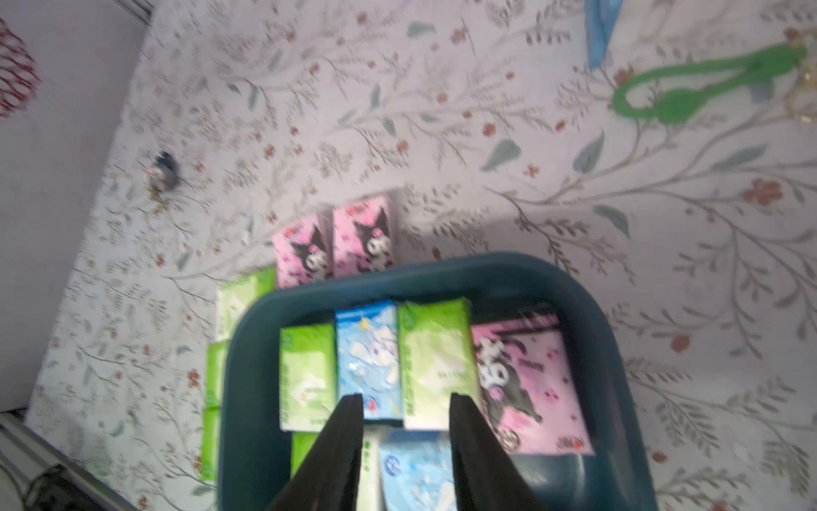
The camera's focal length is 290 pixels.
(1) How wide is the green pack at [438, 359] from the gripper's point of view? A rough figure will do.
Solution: 49 mm
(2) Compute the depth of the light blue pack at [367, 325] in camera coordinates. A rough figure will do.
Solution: 209 mm
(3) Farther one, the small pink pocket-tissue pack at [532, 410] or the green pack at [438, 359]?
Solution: the green pack
